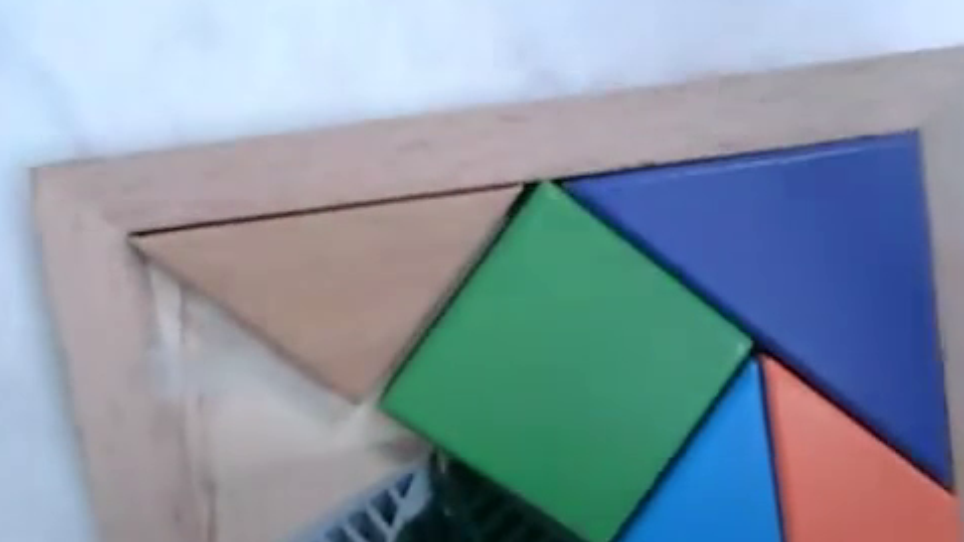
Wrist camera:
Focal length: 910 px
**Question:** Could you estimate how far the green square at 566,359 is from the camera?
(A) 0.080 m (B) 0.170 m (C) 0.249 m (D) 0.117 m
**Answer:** D

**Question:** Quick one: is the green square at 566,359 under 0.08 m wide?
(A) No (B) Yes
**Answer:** B

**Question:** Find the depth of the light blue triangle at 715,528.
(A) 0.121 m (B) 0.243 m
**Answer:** A

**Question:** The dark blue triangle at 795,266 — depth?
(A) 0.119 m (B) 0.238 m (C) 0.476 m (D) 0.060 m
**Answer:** A

